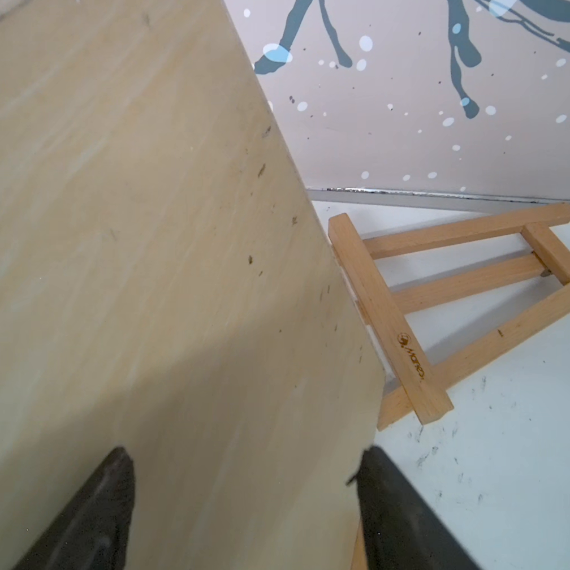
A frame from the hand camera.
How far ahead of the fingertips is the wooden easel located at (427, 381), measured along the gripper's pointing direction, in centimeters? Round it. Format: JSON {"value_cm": 16}
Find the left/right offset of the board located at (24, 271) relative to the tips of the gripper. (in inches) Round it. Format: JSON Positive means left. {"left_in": 2}
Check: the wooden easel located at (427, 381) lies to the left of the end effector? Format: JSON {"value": false}
